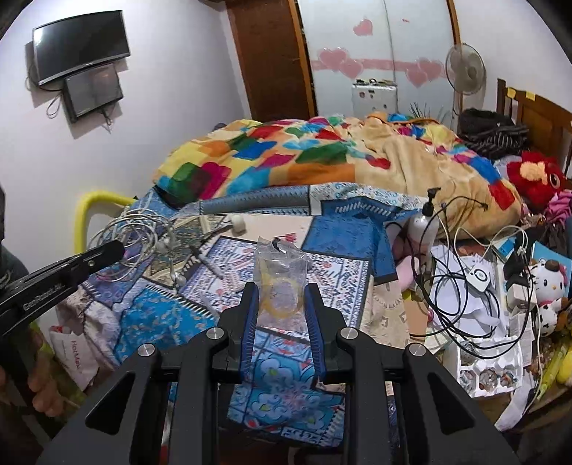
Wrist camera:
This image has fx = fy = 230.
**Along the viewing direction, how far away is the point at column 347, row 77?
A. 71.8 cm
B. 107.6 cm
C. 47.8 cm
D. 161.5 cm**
D

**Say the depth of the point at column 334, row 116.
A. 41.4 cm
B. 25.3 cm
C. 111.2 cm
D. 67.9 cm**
C

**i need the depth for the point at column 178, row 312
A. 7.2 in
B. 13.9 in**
B

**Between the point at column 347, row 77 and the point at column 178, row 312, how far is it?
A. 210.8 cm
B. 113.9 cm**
A

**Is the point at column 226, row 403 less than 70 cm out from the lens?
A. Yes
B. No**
A

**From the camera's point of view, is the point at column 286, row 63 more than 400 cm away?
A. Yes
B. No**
B

